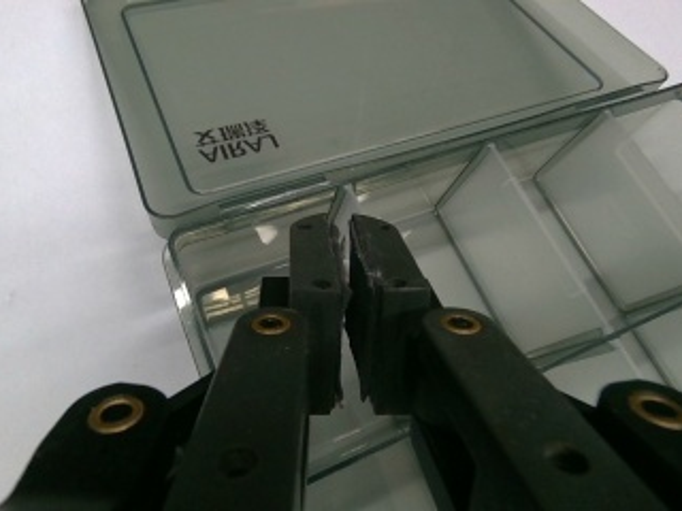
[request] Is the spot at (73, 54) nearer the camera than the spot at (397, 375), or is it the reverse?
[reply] spot at (397, 375)
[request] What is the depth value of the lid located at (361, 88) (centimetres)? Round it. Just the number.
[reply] 18
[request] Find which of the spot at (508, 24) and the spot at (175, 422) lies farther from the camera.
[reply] spot at (508, 24)
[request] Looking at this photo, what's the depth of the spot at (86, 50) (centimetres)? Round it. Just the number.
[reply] 18
